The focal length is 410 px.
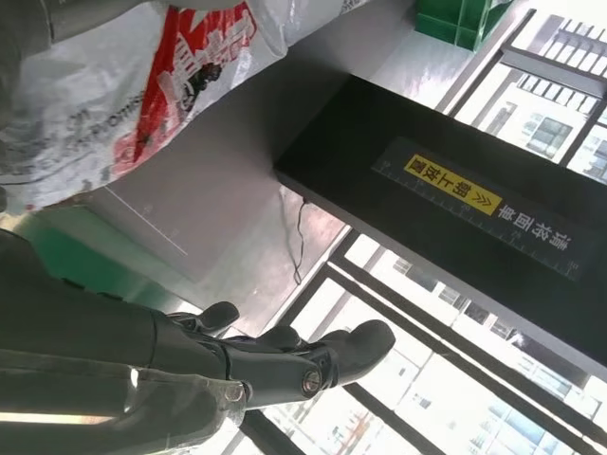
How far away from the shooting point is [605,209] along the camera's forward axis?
35.1 cm

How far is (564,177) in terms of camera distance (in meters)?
0.370

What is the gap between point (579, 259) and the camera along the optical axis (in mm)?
339

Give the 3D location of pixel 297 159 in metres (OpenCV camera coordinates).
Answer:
(-0.007, -0.070, 0.426)

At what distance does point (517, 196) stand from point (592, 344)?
131 mm

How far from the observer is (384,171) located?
400 mm

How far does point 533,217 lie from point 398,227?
11.3 centimetres

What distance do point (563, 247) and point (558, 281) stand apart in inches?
1.17

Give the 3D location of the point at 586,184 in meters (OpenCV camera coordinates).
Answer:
(0.245, -0.037, 0.364)

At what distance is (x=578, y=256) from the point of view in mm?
340

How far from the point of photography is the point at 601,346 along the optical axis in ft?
1.025

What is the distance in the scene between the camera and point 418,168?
1.292 ft

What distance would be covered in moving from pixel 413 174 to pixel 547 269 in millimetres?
138

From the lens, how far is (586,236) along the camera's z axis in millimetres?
345

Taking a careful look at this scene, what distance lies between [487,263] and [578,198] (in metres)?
0.097

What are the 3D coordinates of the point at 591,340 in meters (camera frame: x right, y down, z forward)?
(0.217, 0.086, 0.315)

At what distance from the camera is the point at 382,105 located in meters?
0.426
